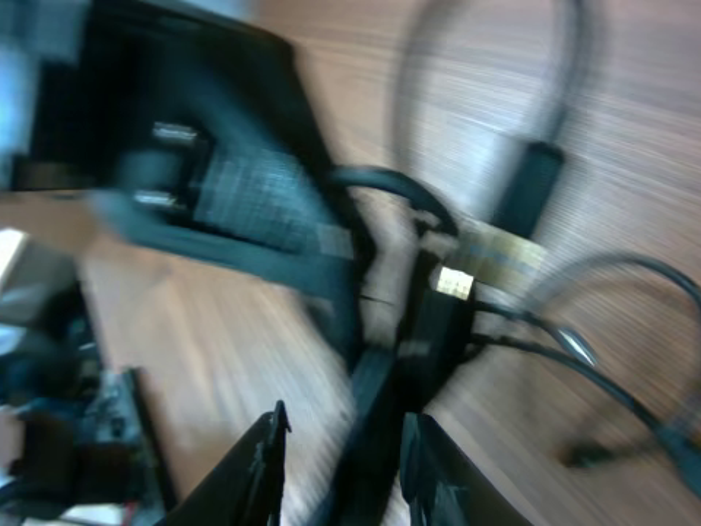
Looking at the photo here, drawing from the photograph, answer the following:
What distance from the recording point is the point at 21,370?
6.509ft

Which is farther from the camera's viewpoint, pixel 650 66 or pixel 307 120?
pixel 650 66

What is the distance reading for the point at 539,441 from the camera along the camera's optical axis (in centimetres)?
27.4

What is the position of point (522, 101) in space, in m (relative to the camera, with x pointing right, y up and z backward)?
(0.129, 0.121, -0.354)

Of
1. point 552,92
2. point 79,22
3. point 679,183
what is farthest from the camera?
point 552,92

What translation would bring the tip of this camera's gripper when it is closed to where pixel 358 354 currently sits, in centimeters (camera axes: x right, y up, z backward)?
(0.3, 1.0, -3.3)

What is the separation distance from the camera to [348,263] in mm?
121

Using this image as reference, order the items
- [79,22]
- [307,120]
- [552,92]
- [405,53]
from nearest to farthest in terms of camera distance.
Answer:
[79,22], [307,120], [552,92], [405,53]

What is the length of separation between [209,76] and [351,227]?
0.169 feet

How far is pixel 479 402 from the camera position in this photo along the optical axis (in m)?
0.304

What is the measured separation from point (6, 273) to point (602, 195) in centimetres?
225.9

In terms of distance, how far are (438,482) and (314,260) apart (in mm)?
67

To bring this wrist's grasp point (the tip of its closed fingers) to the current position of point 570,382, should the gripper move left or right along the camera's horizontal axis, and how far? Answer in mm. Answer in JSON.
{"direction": "right", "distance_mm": 127}

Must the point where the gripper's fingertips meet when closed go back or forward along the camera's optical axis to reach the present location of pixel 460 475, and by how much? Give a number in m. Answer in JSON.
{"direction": "back", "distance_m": 0.028}

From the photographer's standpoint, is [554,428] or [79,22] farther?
[554,428]

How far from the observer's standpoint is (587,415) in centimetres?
26.2

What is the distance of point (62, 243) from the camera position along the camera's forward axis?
88.6 cm

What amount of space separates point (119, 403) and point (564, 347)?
0.506 meters

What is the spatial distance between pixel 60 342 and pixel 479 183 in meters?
2.371

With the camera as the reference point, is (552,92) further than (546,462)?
Yes

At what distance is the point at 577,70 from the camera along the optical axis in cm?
33.0

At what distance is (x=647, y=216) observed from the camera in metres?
0.273

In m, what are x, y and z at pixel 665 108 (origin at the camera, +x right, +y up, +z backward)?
(0.191, 0.093, -0.285)

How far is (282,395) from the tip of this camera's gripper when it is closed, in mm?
346

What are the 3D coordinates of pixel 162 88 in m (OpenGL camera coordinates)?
(-0.048, 0.045, -0.121)

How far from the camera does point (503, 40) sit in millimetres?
384

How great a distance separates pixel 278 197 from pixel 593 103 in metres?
0.280
